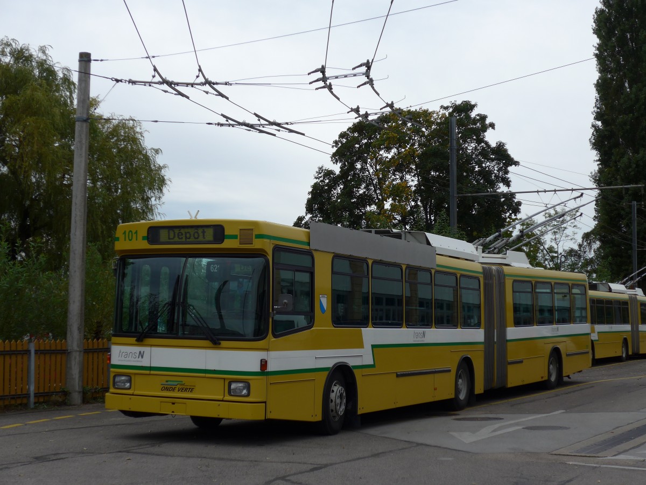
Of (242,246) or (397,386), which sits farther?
(397,386)

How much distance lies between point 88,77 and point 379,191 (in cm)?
3021

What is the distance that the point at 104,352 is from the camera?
54.8ft

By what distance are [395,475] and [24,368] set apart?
8.83 meters

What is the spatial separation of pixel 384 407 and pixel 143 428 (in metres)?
3.63

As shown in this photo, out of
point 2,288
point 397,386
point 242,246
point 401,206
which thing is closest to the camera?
point 242,246

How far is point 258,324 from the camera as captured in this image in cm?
1005

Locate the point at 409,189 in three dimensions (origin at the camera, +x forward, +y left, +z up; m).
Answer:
(43.38, -4.54, 2.79)

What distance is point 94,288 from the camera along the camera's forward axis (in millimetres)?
17781

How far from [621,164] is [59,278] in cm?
3511

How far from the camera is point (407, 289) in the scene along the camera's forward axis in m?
13.6

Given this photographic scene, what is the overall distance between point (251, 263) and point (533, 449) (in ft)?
13.8

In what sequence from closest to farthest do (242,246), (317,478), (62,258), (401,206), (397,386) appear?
(317,478) → (242,246) → (397,386) → (62,258) → (401,206)

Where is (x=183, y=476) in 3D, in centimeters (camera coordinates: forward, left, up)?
(800, 135, -226)

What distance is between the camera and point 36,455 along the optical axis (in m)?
9.27

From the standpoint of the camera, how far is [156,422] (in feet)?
42.8

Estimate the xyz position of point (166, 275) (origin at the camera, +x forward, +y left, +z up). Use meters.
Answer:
(10.56, 2.01, -0.42)

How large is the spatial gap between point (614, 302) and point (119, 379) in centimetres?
2660

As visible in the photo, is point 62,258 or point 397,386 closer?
point 397,386

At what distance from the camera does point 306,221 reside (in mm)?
46438

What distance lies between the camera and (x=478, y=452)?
33.0ft

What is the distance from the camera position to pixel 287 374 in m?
10.3

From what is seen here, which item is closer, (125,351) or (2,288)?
(125,351)
